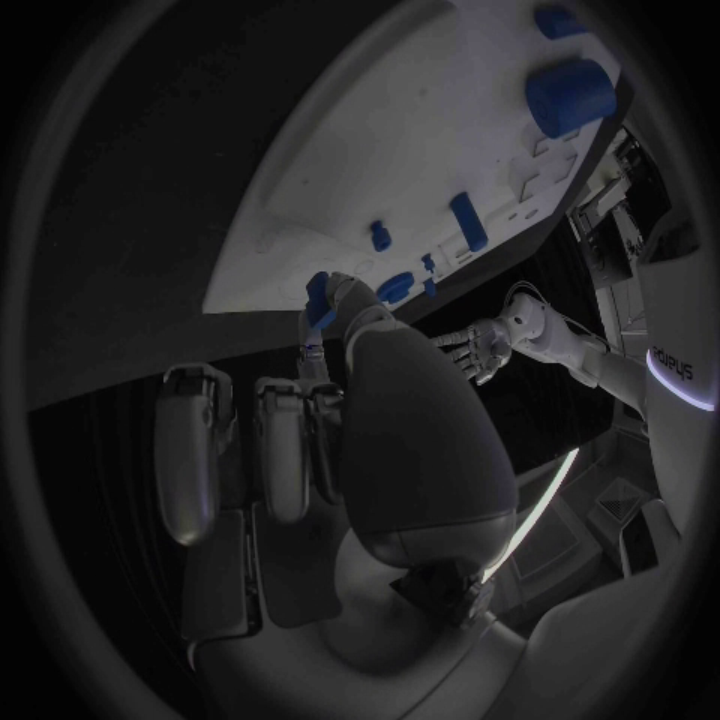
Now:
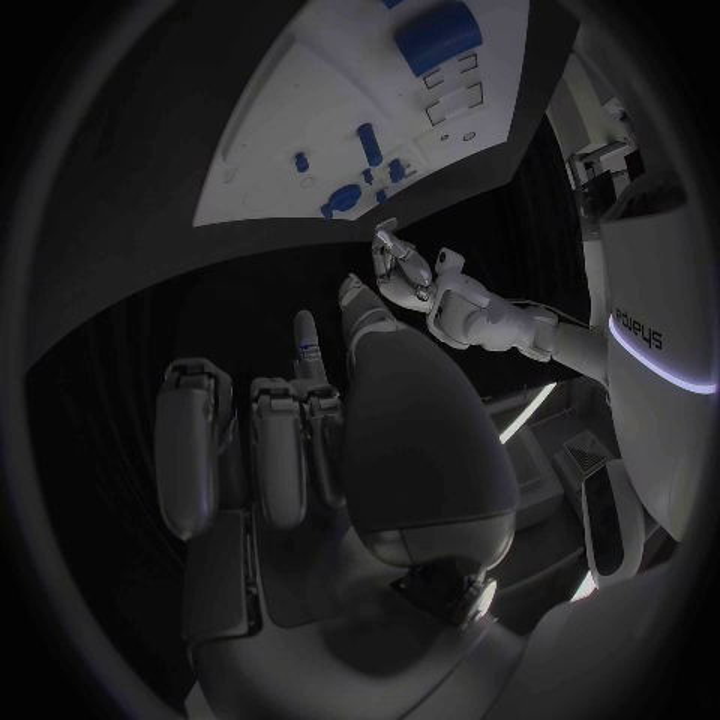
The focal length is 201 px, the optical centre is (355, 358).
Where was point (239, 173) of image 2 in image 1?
[281, 240]
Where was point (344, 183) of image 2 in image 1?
[399, 271]
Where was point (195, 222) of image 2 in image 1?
[207, 307]
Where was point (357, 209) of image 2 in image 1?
[406, 299]
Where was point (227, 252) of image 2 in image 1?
[249, 347]
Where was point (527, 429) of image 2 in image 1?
[558, 498]
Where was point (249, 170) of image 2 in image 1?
[297, 238]
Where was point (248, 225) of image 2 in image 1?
[279, 317]
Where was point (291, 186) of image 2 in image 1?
[345, 271]
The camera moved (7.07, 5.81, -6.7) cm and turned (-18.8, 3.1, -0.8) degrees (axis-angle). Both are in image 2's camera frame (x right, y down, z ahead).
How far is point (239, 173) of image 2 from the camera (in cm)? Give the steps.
In image 1: (281, 240)
Lens distortion: too large to triangulate
Depth by eye ≈ 16.3 cm
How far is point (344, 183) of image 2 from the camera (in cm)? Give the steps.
In image 1: (399, 271)
Lens distortion: too large to triangulate
Depth by eye ≈ 29.2 cm
